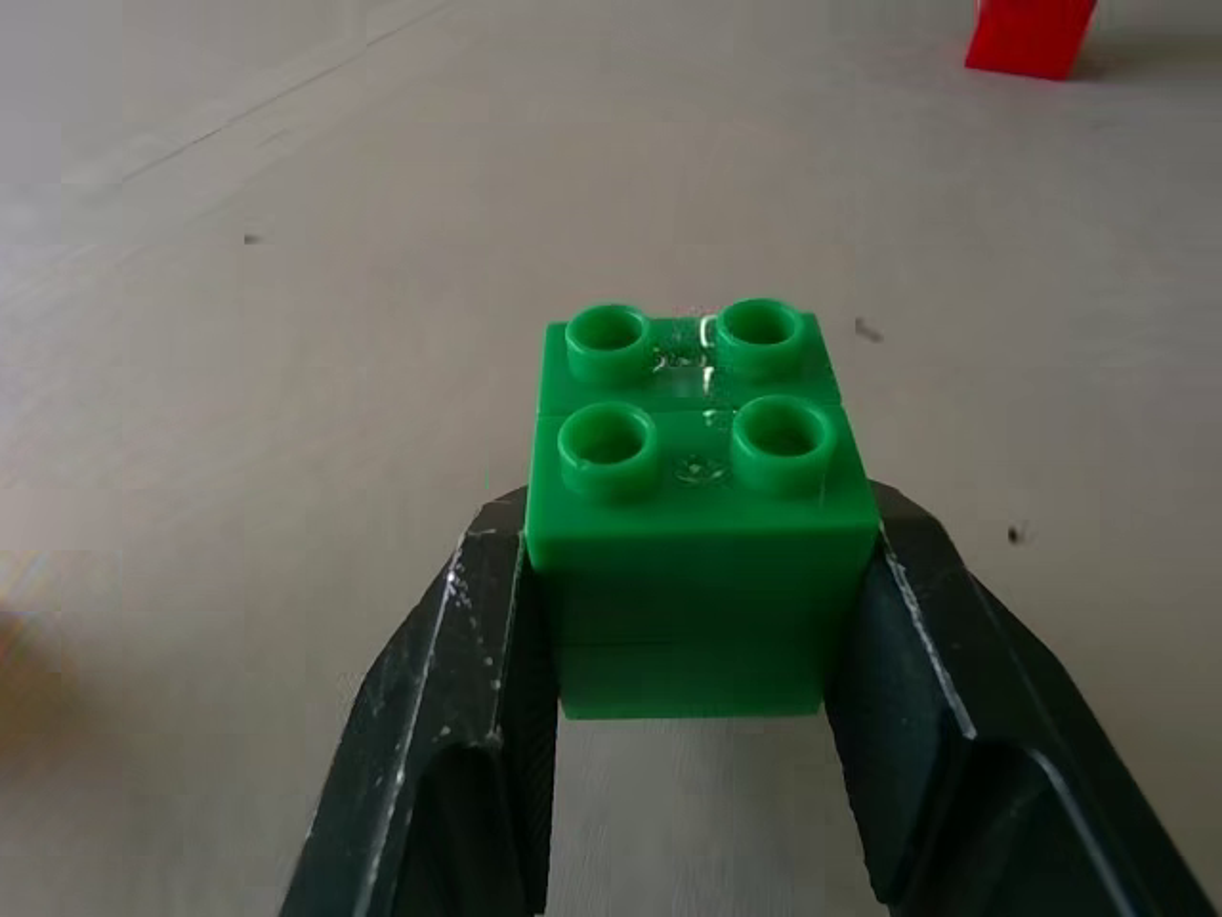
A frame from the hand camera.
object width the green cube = 0.032m.
